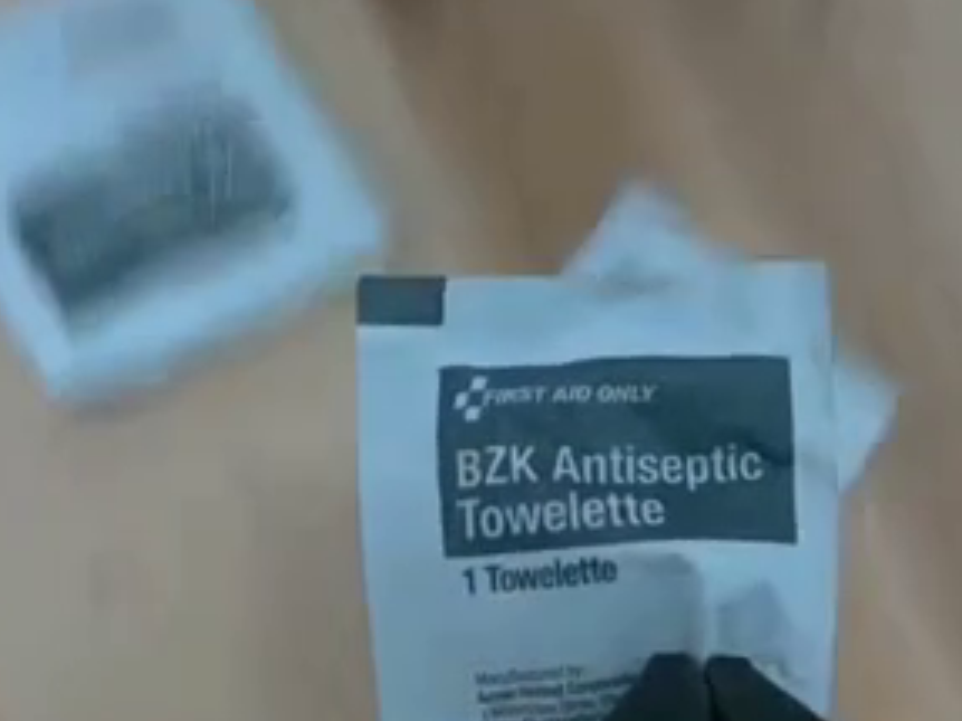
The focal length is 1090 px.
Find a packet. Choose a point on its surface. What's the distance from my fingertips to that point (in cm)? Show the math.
Where the fingertips would meet: at (710, 700), depth ~ 10.9 cm
Packet: at (601, 494), depth ~ 11.2 cm
Ahead = object depth - fingertip depth = 11.2 - 10.9 = 0.3 cm
Right of the fingertips ~ -1.1 cm
Down from the fingertips ~ -2.1 cm
Distance = sqrt(ahead**2 + right**2 + down**2) = sqrt(0.3**2 + (-1.1)**2 + (-2.1)**2) = 2.4 cm
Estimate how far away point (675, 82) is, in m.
0.178
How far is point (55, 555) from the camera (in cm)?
14.4
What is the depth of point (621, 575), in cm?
11.2
